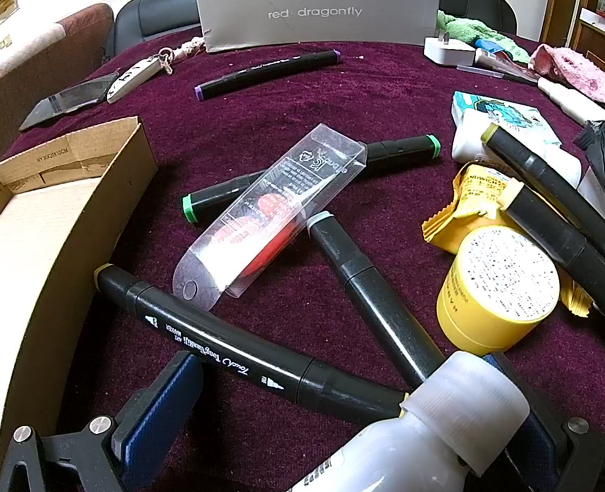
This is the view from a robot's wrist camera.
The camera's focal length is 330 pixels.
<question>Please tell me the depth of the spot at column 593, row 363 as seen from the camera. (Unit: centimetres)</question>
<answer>8.9 centimeters</answer>
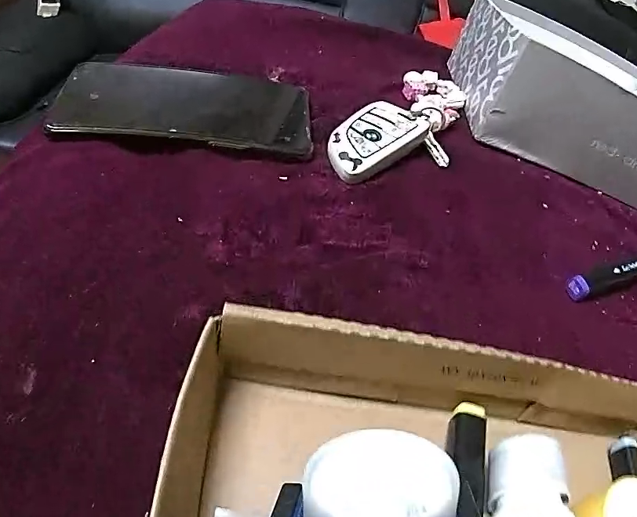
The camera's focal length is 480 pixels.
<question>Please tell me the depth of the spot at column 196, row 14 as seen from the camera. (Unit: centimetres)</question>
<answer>42.2 centimeters</answer>
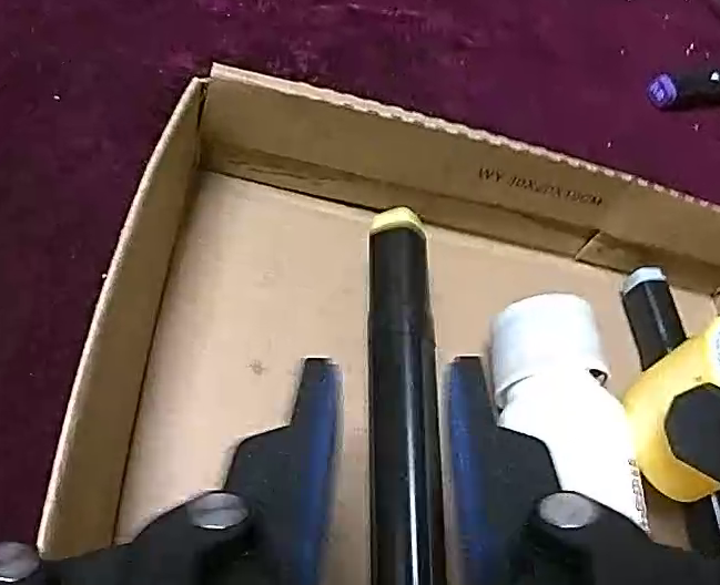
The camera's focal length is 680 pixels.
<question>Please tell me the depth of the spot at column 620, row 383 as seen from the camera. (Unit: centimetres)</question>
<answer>19.5 centimeters</answer>
